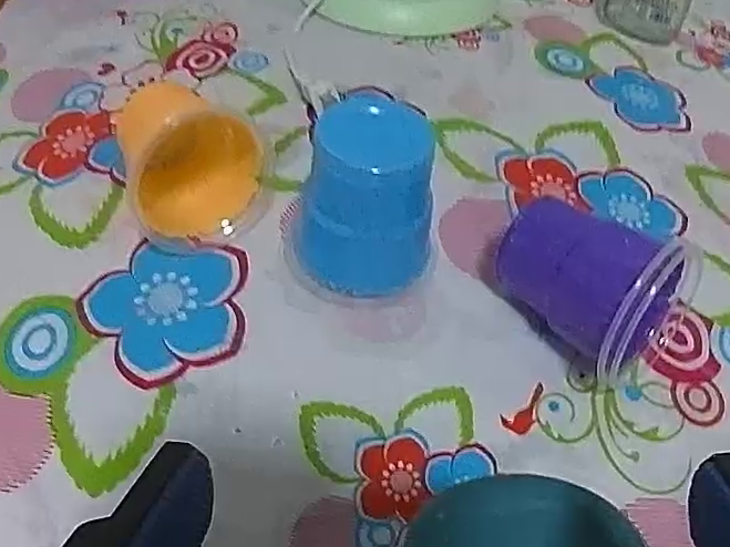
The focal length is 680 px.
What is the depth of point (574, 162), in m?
0.436
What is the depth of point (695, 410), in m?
0.317
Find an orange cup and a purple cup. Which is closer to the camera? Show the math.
Orange cup: pixel (194, 160), depth ≈ 36.2 cm
Purple cup: pixel (600, 285), depth ≈ 28.4 cm
Depths: 28.4 < 36.2
Closer: purple cup
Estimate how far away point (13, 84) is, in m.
0.406
